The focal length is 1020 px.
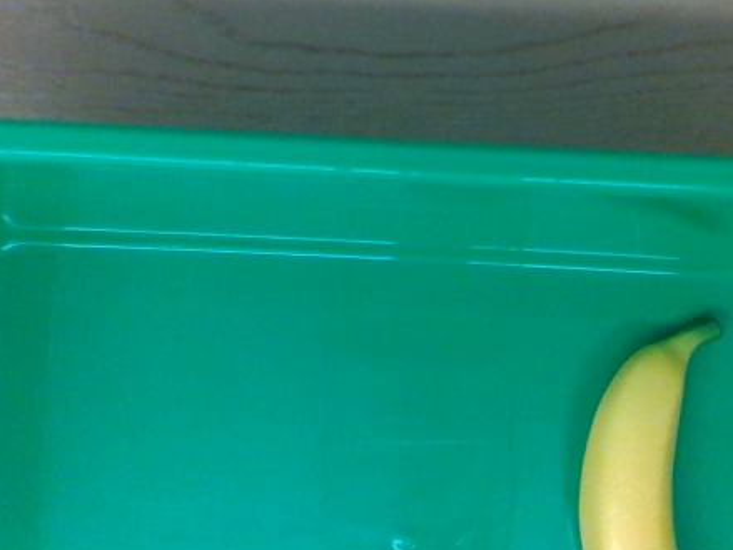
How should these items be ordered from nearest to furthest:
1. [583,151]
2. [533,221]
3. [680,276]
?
[583,151] → [533,221] → [680,276]

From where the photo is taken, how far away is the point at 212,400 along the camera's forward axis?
0.425 m

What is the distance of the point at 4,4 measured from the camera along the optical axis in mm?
432

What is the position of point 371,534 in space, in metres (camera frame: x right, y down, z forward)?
(0.002, 0.106, 0.422)

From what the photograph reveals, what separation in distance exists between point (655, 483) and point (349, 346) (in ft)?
0.434

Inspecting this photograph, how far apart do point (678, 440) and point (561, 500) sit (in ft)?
0.177

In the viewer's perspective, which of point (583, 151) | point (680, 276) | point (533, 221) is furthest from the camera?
point (680, 276)

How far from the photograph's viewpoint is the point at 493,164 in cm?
28.8

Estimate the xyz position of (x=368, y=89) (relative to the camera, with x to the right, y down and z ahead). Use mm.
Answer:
(1, -77, 423)

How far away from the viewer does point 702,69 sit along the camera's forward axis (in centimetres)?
41.4

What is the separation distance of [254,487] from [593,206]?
0.192m

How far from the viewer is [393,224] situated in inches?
15.05

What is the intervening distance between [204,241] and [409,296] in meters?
0.087

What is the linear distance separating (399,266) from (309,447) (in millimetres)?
83

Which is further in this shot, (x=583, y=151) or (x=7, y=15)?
(x=7, y=15)

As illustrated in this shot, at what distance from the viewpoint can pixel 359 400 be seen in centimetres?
42.2

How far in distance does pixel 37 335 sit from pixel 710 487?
11.07 inches

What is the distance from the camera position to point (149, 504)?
426 millimetres

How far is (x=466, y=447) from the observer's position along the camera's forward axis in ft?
1.376

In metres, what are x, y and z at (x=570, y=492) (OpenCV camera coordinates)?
(0.084, 0.089, 0.417)

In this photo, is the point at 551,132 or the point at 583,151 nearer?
the point at 583,151

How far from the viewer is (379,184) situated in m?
0.299

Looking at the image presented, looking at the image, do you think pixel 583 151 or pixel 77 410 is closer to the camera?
pixel 583 151
